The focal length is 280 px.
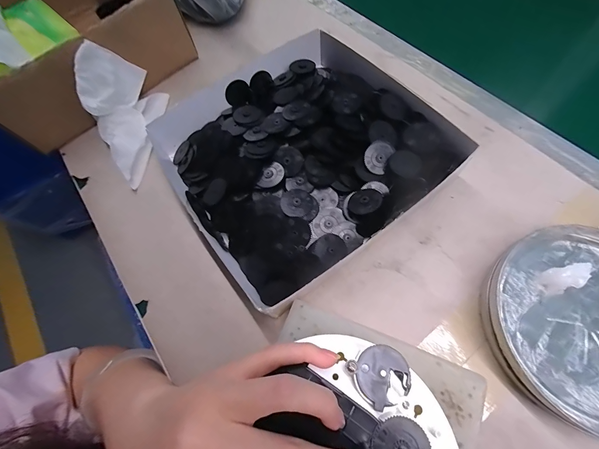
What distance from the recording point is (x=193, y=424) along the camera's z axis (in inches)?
4.60

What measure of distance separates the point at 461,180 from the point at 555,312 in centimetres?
11.7

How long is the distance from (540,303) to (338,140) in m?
0.190

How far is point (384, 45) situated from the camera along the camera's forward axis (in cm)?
32.2

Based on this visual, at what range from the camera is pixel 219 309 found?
222 mm

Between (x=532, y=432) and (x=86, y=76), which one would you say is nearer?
(x=532, y=432)

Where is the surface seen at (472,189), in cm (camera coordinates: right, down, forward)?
(14.8, -3.0, 23.6)

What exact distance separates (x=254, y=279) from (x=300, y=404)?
0.112m

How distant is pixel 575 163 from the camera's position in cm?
24.1

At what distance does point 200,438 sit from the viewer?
114 millimetres

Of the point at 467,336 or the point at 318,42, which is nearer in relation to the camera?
the point at 467,336

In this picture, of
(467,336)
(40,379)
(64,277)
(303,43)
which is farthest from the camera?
(64,277)

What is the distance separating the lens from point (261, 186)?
24.3 centimetres

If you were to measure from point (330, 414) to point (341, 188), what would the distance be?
0.167 metres

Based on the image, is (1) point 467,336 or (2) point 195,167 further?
(2) point 195,167

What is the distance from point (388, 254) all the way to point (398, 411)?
112 millimetres

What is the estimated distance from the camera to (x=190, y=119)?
281mm

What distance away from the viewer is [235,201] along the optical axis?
24.2cm

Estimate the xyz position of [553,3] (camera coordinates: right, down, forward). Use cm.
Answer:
(47.6, -41.5, 51.2)

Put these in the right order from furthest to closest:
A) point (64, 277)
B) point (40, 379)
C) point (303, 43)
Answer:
point (64, 277) > point (303, 43) > point (40, 379)

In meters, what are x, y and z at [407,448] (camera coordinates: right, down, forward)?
(0.052, 0.108, 0.135)

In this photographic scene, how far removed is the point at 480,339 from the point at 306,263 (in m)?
0.134

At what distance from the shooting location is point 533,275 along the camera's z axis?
0.196 m
